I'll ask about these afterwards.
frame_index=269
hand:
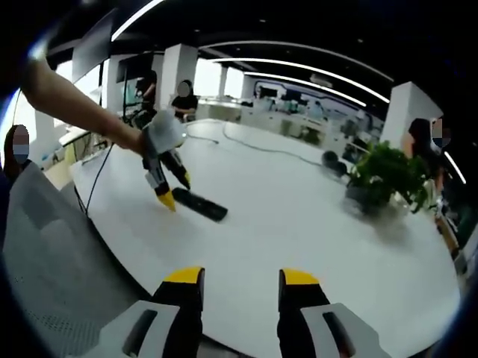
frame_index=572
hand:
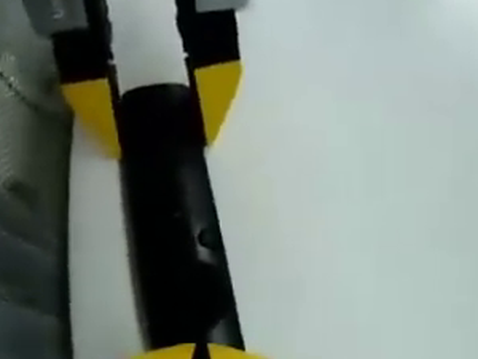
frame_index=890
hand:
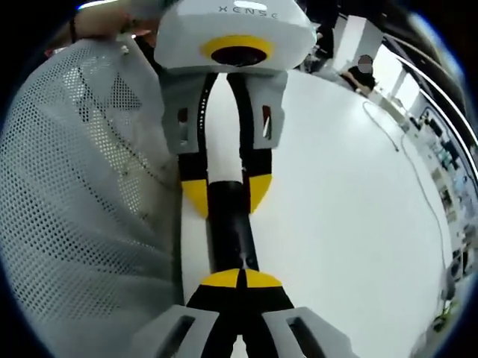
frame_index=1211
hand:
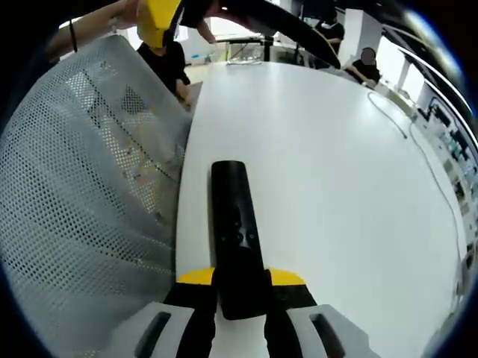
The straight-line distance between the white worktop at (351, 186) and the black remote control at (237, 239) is 164 millimeters.
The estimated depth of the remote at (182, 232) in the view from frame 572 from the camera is 140 millimeters.
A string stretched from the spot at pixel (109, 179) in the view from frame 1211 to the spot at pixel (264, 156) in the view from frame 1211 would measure 172 millimeters.
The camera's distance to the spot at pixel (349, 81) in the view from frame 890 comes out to 1180 millimeters.
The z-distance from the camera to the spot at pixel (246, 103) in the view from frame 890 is 104 millimeters.
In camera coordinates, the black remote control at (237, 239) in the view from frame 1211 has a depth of 120 millimeters.
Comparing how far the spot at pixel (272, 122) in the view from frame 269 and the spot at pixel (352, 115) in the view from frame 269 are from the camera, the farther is the spot at pixel (352, 115) in the view from frame 269.
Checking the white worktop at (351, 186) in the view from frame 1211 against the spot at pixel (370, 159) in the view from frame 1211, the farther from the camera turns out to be the spot at pixel (370, 159) in the view from frame 1211.
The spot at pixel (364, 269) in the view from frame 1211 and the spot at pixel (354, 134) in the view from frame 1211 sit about 246 millimeters from each other.
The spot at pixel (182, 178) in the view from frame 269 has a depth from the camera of 353 millimeters.
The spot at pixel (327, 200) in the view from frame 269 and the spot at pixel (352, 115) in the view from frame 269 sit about 6325 millimeters from each other.
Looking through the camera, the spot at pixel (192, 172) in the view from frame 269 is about 474 millimeters away.
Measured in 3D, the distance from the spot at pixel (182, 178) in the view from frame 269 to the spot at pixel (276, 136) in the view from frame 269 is 848 millimeters.
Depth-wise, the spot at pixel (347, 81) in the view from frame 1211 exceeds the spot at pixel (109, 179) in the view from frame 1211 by 382 millimeters.
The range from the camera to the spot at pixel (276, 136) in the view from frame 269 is 1022 millimeters.
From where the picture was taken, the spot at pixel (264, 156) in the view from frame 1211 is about 192 millimeters away.
